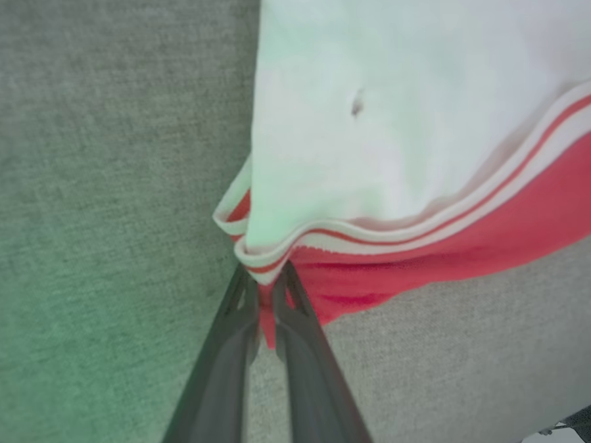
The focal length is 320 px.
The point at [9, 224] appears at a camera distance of 0.088 m.
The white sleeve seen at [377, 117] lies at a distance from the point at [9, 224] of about 0.119 m.
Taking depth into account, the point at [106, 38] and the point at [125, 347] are 0.100 m apart.
